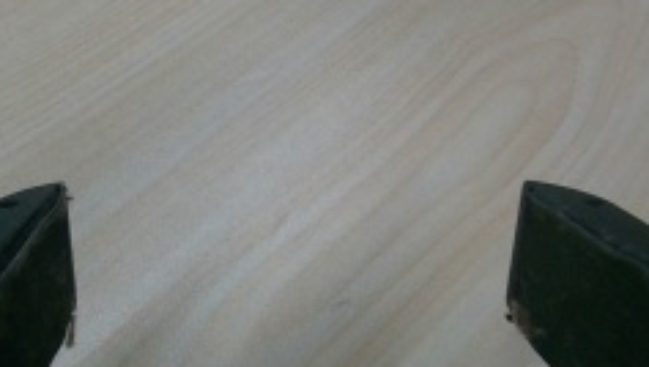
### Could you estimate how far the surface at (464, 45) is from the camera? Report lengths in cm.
18.0 cm from the camera.

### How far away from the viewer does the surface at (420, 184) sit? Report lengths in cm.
About 15.3 cm from the camera.

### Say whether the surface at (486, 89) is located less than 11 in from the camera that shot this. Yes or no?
yes

